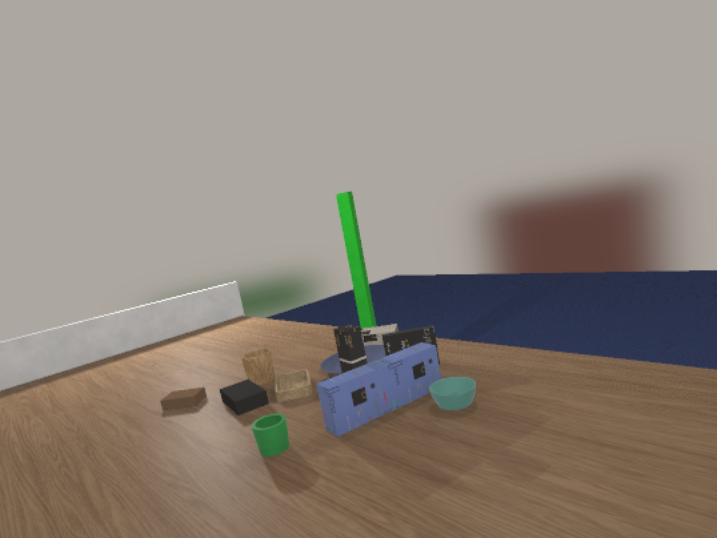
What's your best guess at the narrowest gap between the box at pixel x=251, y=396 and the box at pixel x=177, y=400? 2.0 inches
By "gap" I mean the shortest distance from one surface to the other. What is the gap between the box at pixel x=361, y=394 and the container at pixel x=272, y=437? 2.1 inches
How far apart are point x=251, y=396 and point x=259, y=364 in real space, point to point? 5.0 inches
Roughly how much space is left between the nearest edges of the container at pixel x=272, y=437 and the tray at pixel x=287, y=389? 5.9 inches
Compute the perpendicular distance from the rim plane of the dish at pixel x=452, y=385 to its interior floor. 0.9 inches
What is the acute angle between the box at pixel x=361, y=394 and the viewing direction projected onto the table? 59 degrees
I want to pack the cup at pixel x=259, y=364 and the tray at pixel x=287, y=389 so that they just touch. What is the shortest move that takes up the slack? 1.4 inches
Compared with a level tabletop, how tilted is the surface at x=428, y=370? 90 degrees
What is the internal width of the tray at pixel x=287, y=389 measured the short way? 2.2 inches
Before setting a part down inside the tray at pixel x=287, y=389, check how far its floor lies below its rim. 0.6 inches
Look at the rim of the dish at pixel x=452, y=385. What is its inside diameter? 2.6 inches
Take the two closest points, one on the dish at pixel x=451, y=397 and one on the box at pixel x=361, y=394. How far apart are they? 1.0 inches
